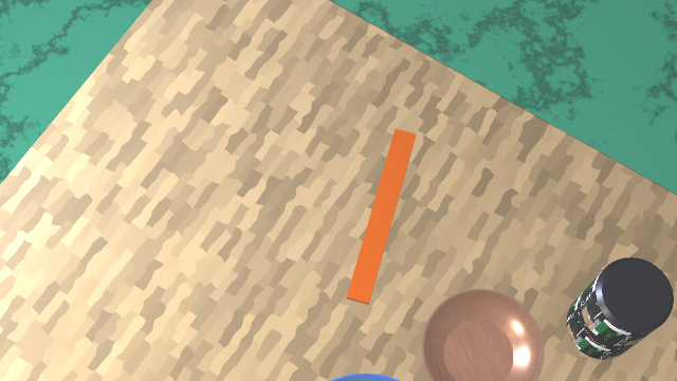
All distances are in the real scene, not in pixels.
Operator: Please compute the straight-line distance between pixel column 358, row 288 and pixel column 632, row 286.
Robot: 25.9cm
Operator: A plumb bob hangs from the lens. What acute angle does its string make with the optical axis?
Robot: 21°
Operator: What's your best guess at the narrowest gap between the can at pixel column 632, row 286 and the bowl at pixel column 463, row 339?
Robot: 3.3cm
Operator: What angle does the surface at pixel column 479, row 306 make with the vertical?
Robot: 47°
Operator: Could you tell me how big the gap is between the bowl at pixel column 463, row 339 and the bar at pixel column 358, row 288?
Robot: 6.3cm
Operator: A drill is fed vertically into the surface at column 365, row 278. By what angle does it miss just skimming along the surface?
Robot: 90°
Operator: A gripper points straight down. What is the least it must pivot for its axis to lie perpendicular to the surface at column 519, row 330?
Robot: 42°
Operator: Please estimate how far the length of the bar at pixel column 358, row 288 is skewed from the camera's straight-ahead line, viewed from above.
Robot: 15°
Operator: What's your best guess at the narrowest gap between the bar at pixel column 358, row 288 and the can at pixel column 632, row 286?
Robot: 18.6cm
